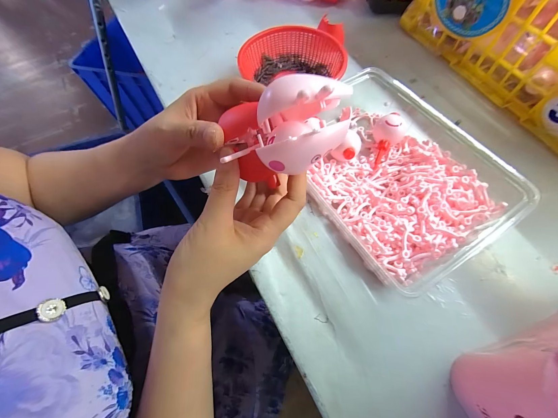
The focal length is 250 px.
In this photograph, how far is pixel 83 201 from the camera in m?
0.290

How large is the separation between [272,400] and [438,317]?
1.162 ft

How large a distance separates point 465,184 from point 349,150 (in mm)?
116

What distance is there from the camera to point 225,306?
1.440ft

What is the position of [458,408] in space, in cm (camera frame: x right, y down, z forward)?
(13.7, 15.2, 18.9)

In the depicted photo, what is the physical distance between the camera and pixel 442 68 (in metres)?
0.365

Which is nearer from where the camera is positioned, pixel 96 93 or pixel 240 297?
pixel 240 297

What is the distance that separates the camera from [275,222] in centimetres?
18.9

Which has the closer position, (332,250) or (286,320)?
(286,320)

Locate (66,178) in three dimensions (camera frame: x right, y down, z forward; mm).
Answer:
(-240, -35, 281)

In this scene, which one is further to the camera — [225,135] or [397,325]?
[397,325]

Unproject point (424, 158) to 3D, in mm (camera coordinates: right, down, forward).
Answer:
(153, -53, 261)

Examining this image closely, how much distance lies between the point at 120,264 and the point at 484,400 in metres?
0.386

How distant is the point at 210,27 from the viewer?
44.2 centimetres

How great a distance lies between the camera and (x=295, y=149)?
5.68 inches

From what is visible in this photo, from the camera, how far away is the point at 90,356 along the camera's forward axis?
0.629ft

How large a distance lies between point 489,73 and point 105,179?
19.68 inches

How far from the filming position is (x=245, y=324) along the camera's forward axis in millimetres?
415

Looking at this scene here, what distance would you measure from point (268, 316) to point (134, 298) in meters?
0.237

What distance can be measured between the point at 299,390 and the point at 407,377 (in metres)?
0.859

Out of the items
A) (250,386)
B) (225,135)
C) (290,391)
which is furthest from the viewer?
(290,391)

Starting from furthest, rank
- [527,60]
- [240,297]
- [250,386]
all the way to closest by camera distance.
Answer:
[240,297] > [250,386] > [527,60]

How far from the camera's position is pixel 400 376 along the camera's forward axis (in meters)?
0.200
